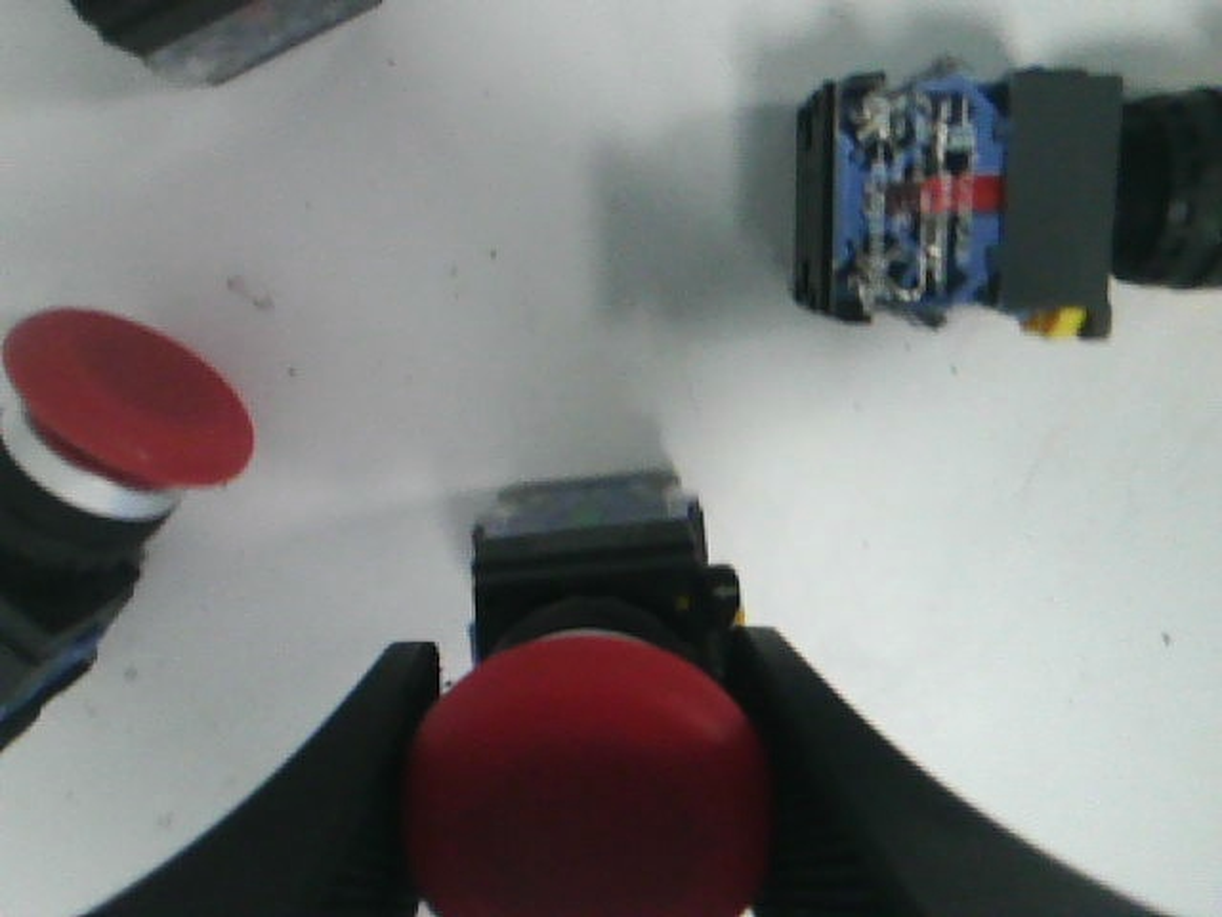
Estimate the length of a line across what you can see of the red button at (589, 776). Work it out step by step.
Actual span ≈ 3.2 cm
Edge pixels: (407, 776), (766, 776)
Span in the image = 766 − 407 = 359 px
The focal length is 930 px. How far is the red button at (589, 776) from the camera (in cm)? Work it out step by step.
Depth = focal length × actual span / span in the image = 930 × 3.2 / 359 = 8.3 cm
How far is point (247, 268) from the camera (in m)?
0.157
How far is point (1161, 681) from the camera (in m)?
0.175
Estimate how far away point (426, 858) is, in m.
0.080
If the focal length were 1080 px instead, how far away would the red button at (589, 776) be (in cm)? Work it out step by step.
Depth = focal length × actual span / span in the image = 1080 × 3.2 / 359 = 9.6 cm
